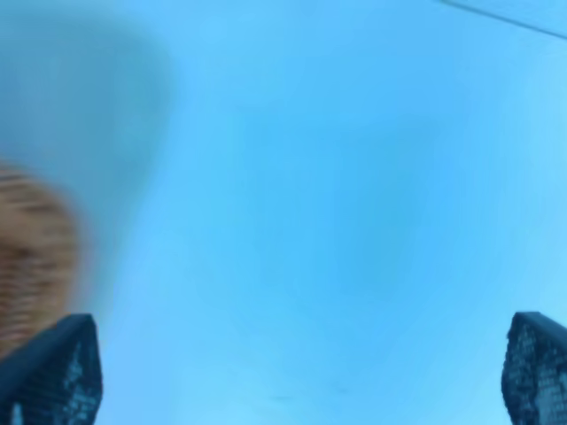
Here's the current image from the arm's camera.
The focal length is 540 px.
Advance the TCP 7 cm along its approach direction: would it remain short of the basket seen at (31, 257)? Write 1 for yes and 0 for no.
1
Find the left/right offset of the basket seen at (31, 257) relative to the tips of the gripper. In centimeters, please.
13.3 cm to the left
